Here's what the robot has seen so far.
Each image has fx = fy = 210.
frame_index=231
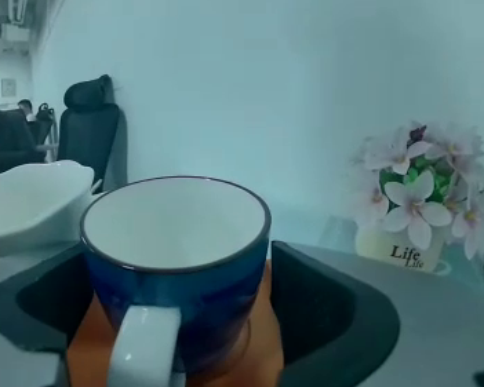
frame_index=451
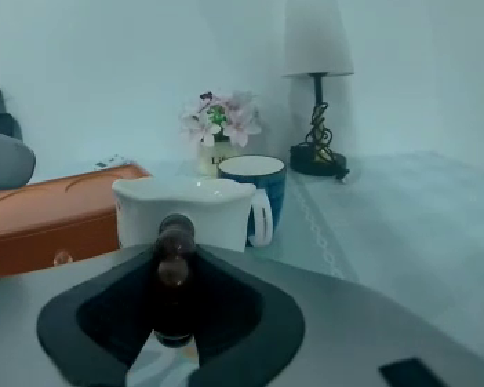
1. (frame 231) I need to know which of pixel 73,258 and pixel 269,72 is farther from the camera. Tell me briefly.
Pixel 269,72.
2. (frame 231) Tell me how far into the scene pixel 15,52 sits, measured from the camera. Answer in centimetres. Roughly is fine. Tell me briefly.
Around 196 centimeters.
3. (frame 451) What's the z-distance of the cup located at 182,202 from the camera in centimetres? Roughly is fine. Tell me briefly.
Roughly 11 centimeters.
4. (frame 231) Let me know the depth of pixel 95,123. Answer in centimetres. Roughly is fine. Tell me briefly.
Looks like 73 centimeters.
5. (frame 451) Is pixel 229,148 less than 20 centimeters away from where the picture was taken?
no
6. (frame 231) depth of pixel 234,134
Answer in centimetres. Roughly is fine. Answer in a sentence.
That's 48 centimeters.
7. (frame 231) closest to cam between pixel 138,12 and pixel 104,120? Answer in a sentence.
It's pixel 138,12.
